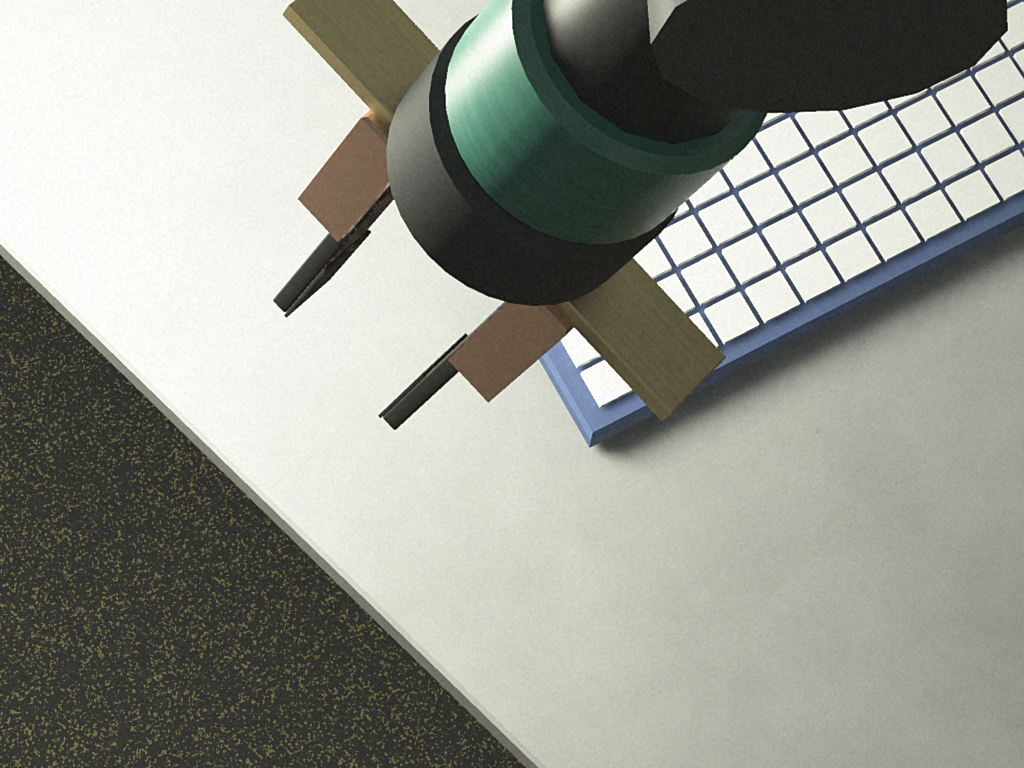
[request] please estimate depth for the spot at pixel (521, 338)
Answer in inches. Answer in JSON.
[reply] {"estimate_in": 23.9}
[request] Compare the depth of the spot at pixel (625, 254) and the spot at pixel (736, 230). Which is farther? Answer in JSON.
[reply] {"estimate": "spot at pixel (736, 230)"}
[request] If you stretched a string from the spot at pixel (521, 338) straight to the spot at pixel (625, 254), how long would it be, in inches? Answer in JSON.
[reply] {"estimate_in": 2.1}
